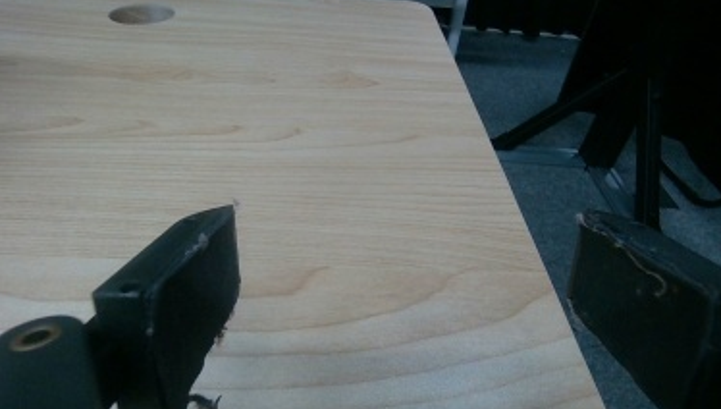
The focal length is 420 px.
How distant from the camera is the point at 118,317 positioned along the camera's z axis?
0.06m

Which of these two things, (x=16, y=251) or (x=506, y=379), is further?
(x=16, y=251)

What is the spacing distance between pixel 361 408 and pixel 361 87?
0.21 metres

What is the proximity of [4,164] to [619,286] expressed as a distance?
0.808 feet

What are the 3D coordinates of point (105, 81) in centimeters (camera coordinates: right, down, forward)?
(-15.8, -7.6, 25.9)

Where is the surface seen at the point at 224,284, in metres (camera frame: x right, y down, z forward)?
(-0.029, 0.017, 0.088)

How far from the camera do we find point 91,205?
7.05 inches

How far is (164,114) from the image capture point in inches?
9.31

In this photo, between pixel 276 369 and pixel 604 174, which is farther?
pixel 604 174

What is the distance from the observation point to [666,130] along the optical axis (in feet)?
3.50

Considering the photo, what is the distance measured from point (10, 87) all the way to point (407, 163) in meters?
0.23

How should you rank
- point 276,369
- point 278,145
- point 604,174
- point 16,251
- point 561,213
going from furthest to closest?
1. point 604,174
2. point 561,213
3. point 278,145
4. point 16,251
5. point 276,369

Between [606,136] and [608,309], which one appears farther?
[606,136]

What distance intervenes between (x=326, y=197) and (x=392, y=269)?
5.0cm

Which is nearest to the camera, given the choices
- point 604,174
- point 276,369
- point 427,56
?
point 276,369

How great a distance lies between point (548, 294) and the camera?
0.532ft

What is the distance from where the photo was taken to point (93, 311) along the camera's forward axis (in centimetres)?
13.8

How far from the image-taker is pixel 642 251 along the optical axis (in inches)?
2.95

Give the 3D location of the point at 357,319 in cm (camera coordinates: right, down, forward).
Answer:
(-0.1, 4.0, 14.7)

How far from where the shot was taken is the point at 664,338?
0.228 feet

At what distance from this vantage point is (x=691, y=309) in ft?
0.21

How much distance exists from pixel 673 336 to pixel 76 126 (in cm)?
26.1

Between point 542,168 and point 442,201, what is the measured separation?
1.17 m
